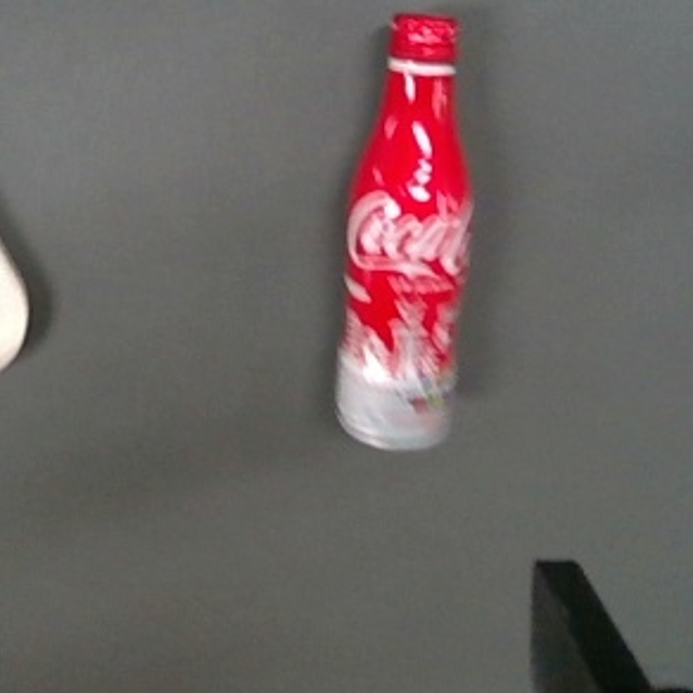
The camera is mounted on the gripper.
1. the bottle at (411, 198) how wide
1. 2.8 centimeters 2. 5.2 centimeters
2
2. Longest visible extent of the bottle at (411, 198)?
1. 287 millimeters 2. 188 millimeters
2
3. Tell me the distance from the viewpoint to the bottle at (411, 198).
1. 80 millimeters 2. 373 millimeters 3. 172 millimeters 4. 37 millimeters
2
